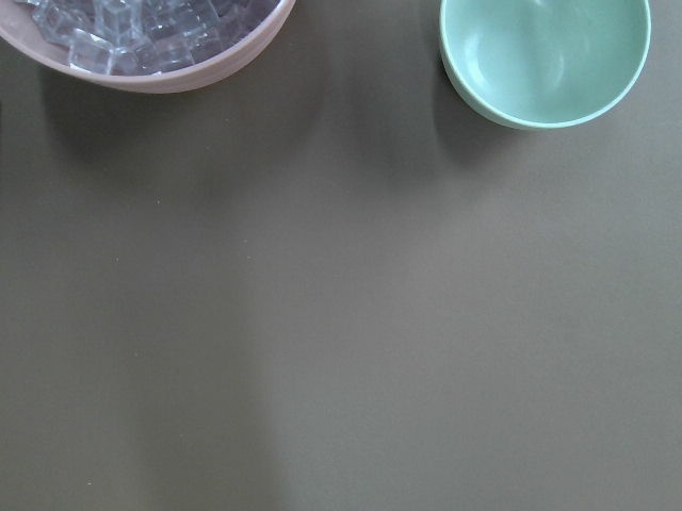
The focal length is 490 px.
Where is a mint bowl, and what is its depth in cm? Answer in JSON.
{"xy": [545, 60], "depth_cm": 35.7}
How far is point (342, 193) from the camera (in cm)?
35.7
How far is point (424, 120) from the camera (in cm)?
36.1
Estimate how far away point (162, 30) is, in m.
0.298
